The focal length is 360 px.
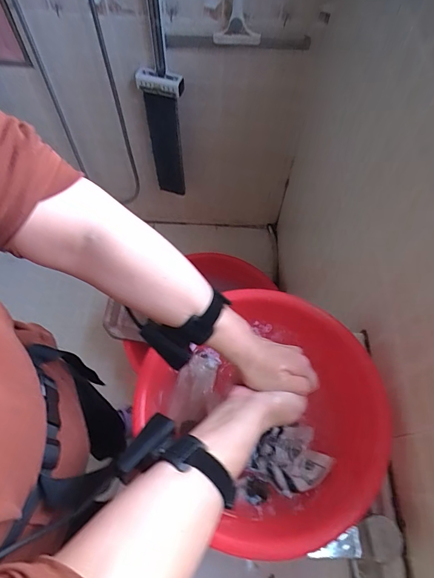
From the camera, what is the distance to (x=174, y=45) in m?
1.082

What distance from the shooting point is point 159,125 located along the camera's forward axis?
1.221m

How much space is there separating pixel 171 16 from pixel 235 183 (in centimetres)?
59.8

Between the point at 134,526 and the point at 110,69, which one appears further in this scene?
the point at 110,69

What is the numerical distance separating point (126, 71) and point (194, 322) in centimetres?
104.4

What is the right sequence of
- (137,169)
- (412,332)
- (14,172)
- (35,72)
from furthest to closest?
1. (137,169)
2. (35,72)
3. (412,332)
4. (14,172)

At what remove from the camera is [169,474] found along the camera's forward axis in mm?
316

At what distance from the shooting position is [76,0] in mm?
958

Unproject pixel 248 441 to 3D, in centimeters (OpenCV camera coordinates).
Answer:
(3.2, 15.4, 36.3)

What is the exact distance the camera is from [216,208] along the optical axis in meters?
1.626

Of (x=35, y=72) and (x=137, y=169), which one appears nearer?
(x=35, y=72)

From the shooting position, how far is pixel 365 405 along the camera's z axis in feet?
1.707

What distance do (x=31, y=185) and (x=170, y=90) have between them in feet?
3.249

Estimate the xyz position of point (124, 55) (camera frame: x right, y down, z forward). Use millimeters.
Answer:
(-280, -707, 1088)

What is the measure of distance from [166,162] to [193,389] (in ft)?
3.295

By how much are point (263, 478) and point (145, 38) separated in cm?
119.0

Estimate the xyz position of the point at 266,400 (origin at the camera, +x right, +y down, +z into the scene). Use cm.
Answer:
(5.6, 12.6, 40.9)

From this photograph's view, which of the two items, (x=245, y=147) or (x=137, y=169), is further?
(x=137, y=169)

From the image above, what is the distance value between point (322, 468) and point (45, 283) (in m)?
1.318

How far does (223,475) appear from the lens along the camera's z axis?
33.4 centimetres

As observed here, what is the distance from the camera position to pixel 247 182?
145.6cm

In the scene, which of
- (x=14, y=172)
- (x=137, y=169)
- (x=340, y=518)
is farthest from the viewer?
(x=137, y=169)

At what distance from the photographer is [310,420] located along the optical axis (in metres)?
0.564
